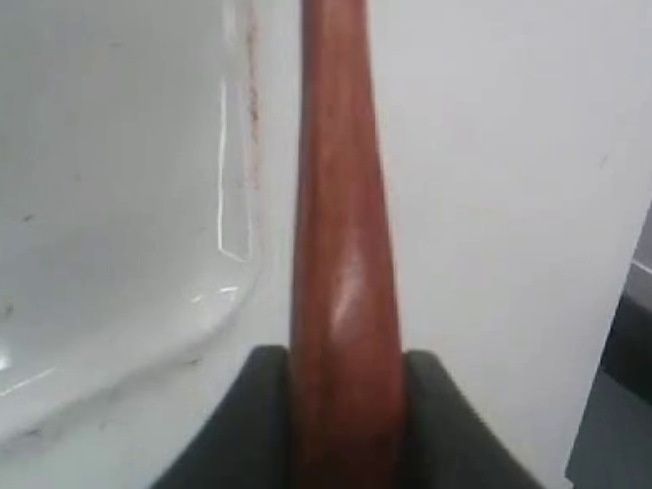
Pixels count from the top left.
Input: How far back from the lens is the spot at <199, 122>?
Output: Depth: 26.4 centimeters.
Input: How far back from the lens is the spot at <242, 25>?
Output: Depth: 25.7 centimeters.
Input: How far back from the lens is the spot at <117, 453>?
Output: Depth: 31.6 centimeters.
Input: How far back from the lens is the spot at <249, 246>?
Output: Depth: 30.4 centimeters.
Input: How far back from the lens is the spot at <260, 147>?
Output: Depth: 28.6 centimeters.
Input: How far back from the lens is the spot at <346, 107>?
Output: Depth: 10.7 centimeters.
